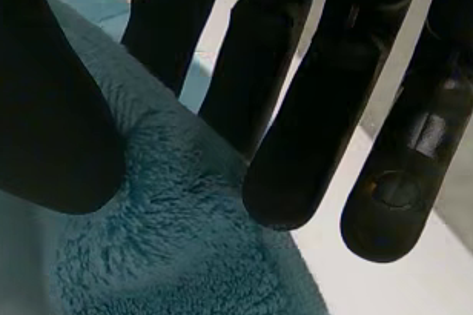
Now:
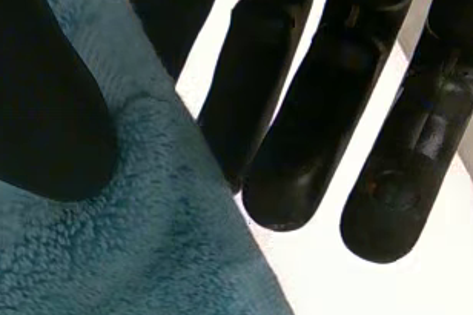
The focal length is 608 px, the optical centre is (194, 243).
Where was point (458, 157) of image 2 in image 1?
hidden
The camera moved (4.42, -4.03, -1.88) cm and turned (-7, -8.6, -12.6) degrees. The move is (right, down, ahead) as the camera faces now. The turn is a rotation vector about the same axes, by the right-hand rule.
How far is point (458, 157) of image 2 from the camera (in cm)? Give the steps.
In image 1: hidden, so can't triangulate
Estimated depth ≈ 63.6 cm
